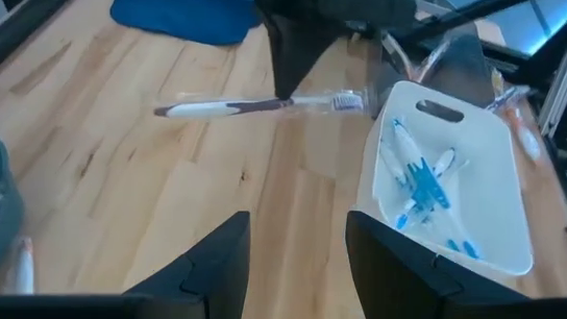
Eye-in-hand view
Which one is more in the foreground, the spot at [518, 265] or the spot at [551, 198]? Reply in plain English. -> The nearer to the camera, of the spot at [518, 265] and the spot at [551, 198], is the spot at [518, 265].
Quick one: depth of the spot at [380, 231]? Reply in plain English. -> The distance from the camera to the spot at [380, 231] is 8.8 cm.
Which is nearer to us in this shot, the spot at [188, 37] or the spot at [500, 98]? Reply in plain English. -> Of the spot at [188, 37] and the spot at [500, 98], the camera is closer to the spot at [188, 37].
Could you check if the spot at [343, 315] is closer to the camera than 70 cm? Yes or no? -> yes
